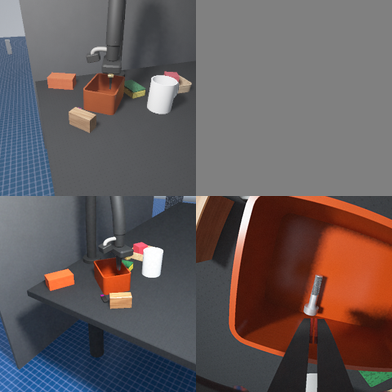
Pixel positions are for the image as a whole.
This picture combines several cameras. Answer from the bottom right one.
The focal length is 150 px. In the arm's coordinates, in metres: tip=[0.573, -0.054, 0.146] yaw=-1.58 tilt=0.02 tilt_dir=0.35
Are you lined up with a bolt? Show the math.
Bolt: pixel (311, 305)
Going straight down, the gripper lands at: (315, 295)
Gap right in the image ≈ -0.004 m
Gap up in the image ≈ -0.011 m
Image right, in the arm's axes = (cos(yaw), sin(yaw)) = (cos(-1.58), sin(-1.58)) = (-0.009, -1.000)
Image up, in the arm's axes = (-sin(yaw), cos(yaw)) = (1.000, -0.009)
Move = gap right * image right + gap up * image up = -0.004 * (-0.009, -1.000) + (-0.011) * (1.000, -0.009) = (-0.011, 0.004) m
Goal = tip + move = (0.573, -0.054) + (-0.011, 0.004) = (0.562, -0.050) m
Distance to move = sqrt((-0.011)^2 + 0.004^2) = 0.012 m
Lined up (within 0.02 m)? 0.012 < 0.02, so yes
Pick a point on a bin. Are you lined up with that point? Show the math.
Bin: pixel (358, 283)
Going straight down, the gripper lands at: (315, 295)
Gap right in the image ≈ 0.046 m
Gap up in the image ≈ 0.010 m
Image right, in the arm's axes = (cos(yaw), sin(yaw)) = (cos(-1.58), sin(-1.58)) = (-0.009, -1.000)
Image up, in the arm's axes = (-sin(yaw), cos(yaw)) = (1.000, -0.009)
Move = gap right * image right + gap up * image up = 0.046 * (-0.009, -1.000) + 0.010 * (1.000, -0.009) = (0.010, -0.046) m
Goal = tip + move = (0.573, -0.054) + (0.010, -0.046) = (0.583, -0.100) m
Distance to move = sqrt(0.010^2 + (-0.046)^2) = 0.047 m
Lined up (within 0.02 m)? 0.047 >= 0.02, so no
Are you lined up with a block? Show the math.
Block: pixel (200, 226)
Going straight down, the gripper lands at: (315, 295)
Gap right in the image ≈ -0.112 m
Gap up in the image ≈ 0.072 m
Image right, in the arm's axes = (cos(yaw), sin(yaw)) = (cos(-1.58), sin(-1.58)) = (-0.009, -1.000)
Image up, in the arm's axes = (-sin(yaw), cos(yaw)) = (1.000, -0.009)
Move = gap right * image right + gap up * image up = -0.112 * (-0.009, -1.000) + 0.072 * (1.000, -0.009) = (0.073, 0.111) m
Goal = tip + move = (0.573, -0.054) + (0.073, 0.111) = (0.646, 0.057) m
Distance to move = sqrt(0.073^2 + 0.111^2) = 0.133 m
Lined up (within 0.02 m)? 0.133 >= 0.02, so no
